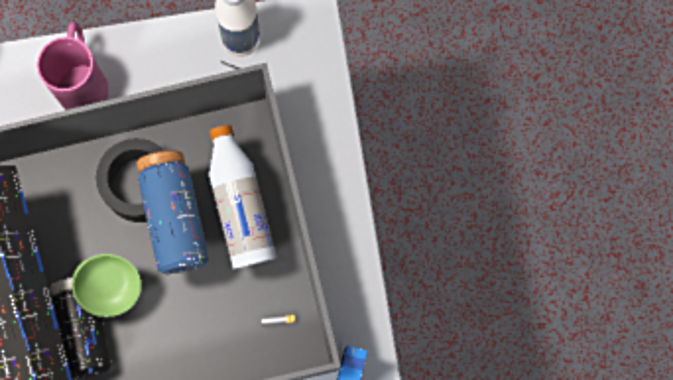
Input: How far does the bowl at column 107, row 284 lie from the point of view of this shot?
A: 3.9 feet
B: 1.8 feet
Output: A: 3.9 feet
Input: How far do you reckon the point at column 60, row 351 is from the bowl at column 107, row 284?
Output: 0.4 feet
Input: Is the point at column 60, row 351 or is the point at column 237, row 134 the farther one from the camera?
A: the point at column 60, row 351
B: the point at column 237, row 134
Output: B: the point at column 237, row 134
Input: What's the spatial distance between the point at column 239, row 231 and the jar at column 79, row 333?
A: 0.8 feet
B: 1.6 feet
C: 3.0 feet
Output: A: 0.8 feet
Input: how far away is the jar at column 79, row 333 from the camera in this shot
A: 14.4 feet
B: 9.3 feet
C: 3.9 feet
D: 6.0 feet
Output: C: 3.9 feet
